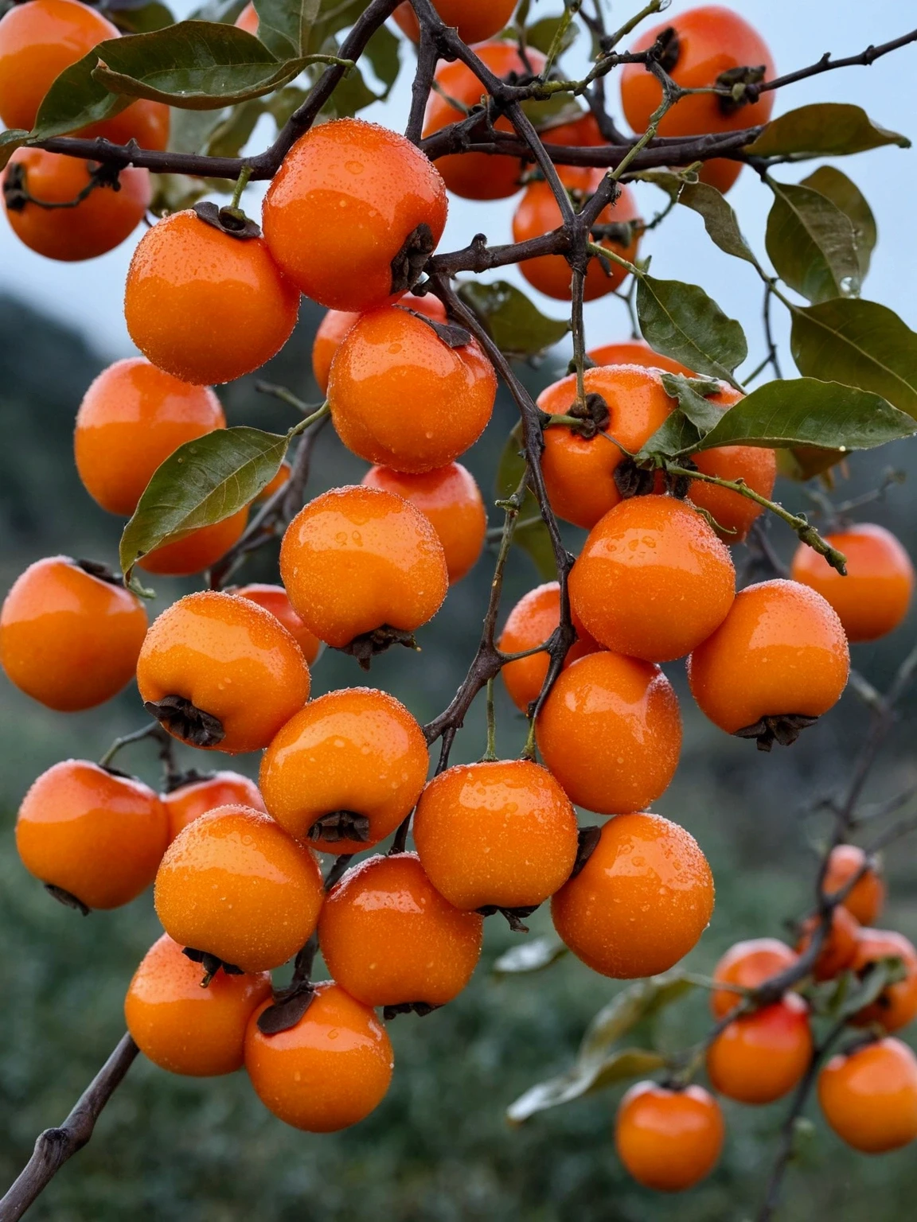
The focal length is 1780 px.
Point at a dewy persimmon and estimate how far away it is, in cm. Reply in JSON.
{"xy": [355, 214], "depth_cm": 55.9}
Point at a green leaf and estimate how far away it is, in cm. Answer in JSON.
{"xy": [202, 487], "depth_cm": 59.2}
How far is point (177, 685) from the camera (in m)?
0.57
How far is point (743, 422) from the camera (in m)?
0.57
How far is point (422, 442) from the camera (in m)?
0.58
